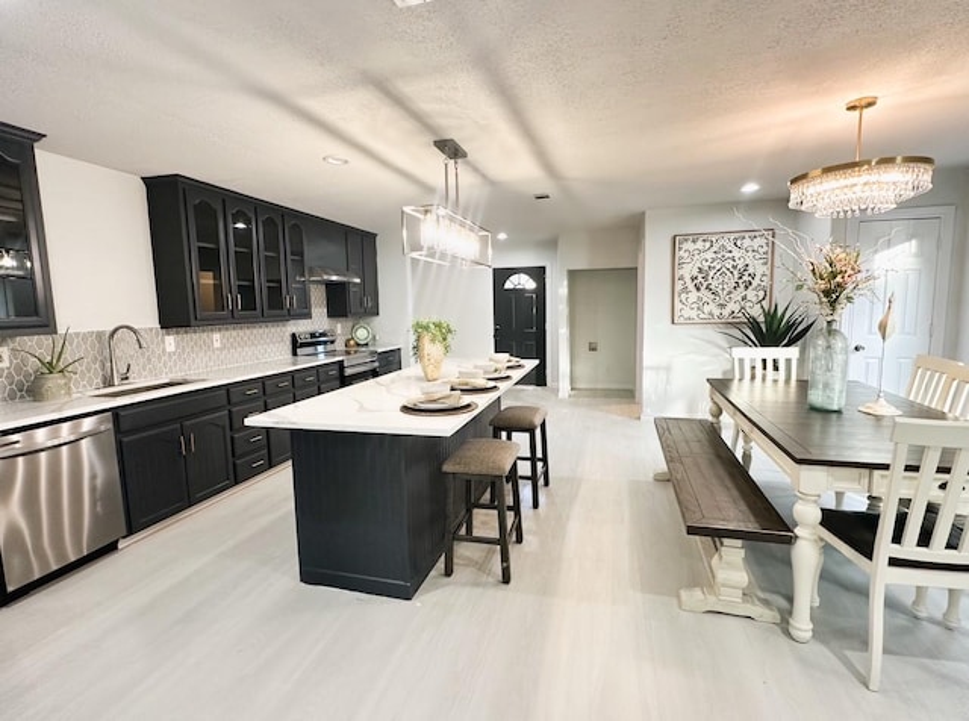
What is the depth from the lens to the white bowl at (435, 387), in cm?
263.7
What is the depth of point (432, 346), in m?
3.018
